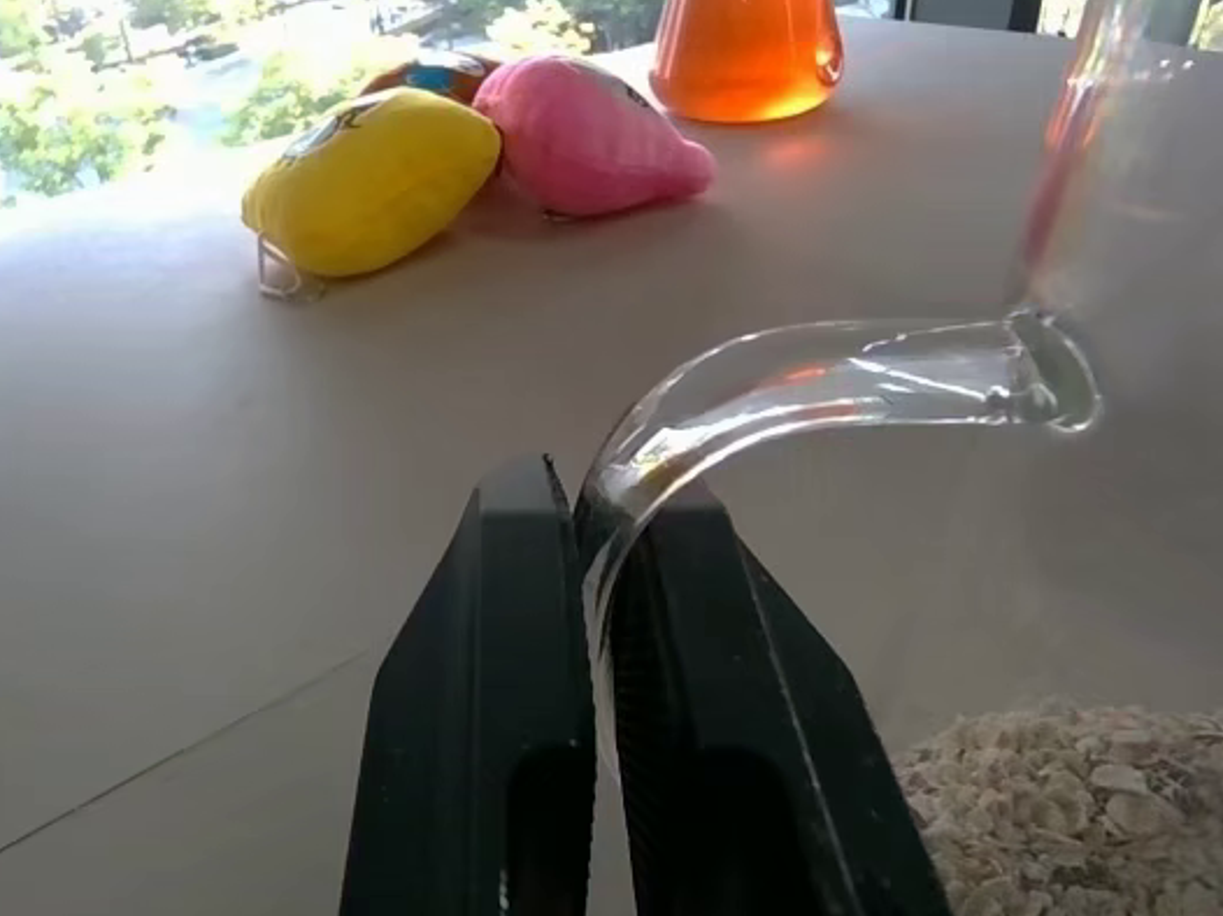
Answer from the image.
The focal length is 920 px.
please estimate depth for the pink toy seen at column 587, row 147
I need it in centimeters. 36.4 centimeters
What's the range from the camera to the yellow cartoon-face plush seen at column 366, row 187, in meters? 0.334 meters
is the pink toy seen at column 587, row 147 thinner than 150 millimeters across yes
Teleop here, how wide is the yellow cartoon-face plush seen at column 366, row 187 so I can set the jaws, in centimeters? 5.9 centimeters
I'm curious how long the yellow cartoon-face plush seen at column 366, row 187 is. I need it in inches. 3.4 inches
